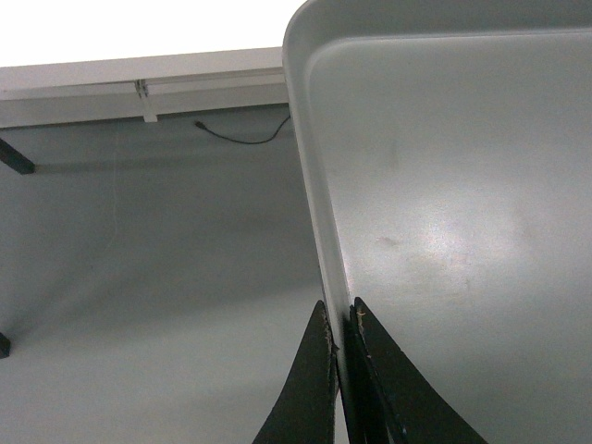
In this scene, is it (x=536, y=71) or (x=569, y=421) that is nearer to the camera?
(x=569, y=421)

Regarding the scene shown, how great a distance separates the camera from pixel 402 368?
7.3 cm

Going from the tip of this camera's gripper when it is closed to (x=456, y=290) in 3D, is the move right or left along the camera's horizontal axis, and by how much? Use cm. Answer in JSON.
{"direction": "right", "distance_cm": 3.6}

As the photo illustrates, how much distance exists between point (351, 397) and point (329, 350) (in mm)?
16

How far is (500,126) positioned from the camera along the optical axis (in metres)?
0.131

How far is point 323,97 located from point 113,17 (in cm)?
28.3

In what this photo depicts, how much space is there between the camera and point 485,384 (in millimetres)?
99

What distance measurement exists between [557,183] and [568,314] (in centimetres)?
4.5

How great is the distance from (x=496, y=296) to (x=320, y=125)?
0.075m

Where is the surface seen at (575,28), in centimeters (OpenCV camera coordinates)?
(11.0, -8.1, 15.0)

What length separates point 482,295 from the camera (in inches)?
4.24

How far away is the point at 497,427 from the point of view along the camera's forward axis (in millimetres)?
96

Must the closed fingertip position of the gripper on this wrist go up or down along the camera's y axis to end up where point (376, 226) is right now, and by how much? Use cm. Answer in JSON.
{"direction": "up", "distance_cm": 2.4}

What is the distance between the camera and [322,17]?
140 mm

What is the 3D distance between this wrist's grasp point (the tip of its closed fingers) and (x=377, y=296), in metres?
0.014

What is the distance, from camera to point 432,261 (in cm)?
11.1

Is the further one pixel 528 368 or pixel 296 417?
pixel 528 368

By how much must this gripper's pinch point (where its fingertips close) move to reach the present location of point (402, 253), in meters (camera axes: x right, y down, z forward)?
(0.021, -0.015, 0.011)

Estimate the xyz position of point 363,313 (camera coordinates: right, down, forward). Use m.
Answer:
(0.014, 0.019, 0.086)

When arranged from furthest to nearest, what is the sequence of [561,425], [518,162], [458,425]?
[518,162]
[561,425]
[458,425]

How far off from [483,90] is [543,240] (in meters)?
0.060

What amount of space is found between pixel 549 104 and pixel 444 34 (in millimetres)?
48

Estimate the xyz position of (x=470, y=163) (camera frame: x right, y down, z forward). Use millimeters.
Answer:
(56, -22, 125)

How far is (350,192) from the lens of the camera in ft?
0.371

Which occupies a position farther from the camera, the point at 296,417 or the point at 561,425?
the point at 561,425

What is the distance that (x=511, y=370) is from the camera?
0.100m

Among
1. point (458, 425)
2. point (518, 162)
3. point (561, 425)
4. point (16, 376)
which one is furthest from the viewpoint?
point (16, 376)
